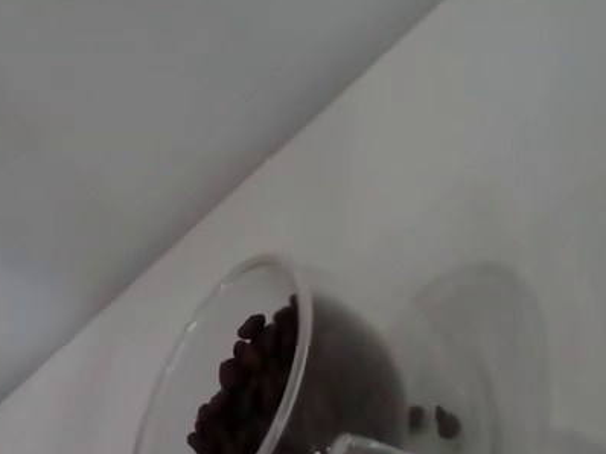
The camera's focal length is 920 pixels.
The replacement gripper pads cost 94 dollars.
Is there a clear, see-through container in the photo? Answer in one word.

Yes

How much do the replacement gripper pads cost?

The replacement gripper pads cost 94 dollars.

What's the range from the camera to the spot at pixel x=573, y=41?

31.3cm

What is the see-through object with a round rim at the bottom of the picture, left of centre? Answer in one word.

Cup

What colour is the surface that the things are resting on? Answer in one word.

White

